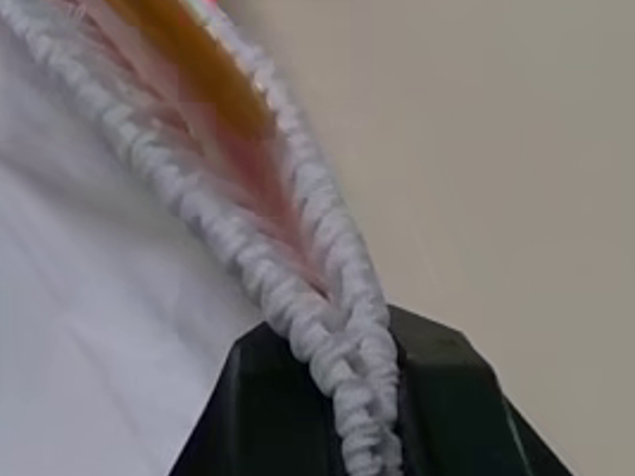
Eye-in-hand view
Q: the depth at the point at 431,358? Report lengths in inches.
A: roughly 2.9 inches
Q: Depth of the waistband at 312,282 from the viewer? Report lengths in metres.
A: roughly 0.079 metres
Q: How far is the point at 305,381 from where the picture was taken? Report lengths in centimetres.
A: roughly 7.0 centimetres
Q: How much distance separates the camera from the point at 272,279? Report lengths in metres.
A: roughly 0.076 metres
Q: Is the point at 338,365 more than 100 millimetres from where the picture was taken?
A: nope
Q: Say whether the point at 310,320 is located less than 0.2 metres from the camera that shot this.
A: yep
